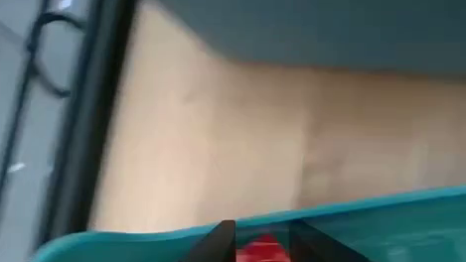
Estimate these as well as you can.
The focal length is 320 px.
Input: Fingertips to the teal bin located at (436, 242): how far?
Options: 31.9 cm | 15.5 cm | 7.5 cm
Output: 7.5 cm
